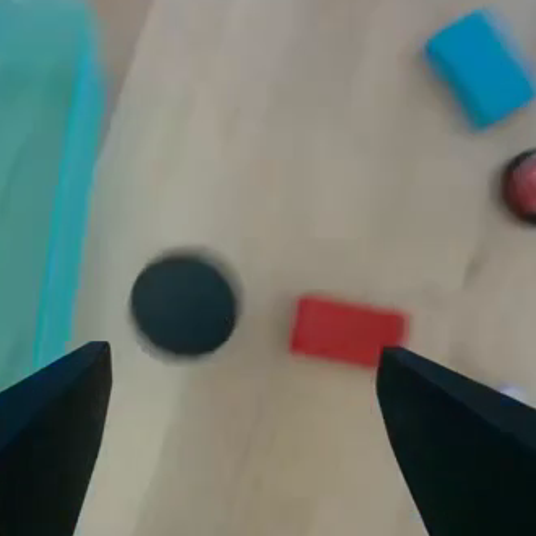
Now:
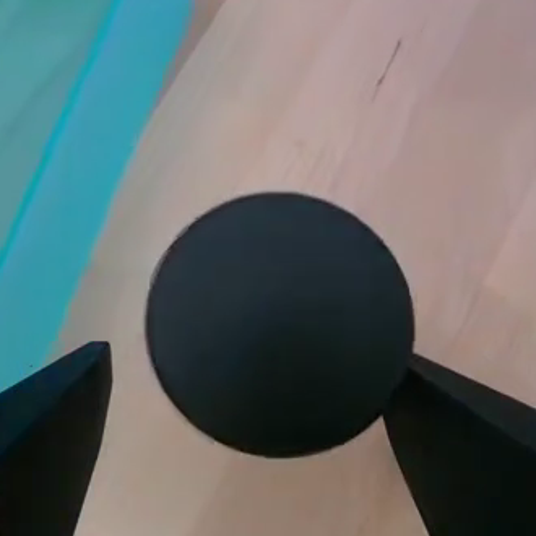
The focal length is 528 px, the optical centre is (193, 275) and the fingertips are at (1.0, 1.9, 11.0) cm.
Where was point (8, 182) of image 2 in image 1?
[18, 221]
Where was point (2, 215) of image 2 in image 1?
[20, 245]
